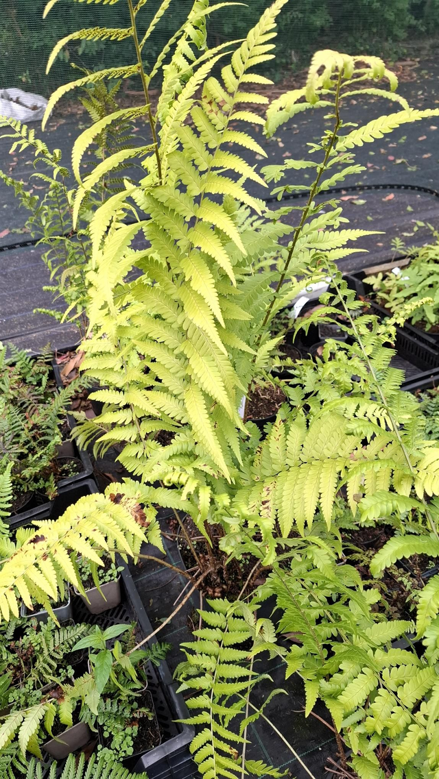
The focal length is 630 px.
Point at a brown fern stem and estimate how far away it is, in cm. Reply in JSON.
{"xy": [311, 199], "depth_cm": 96.1}
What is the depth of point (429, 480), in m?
0.783
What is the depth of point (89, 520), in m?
0.862
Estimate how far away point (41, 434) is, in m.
1.348
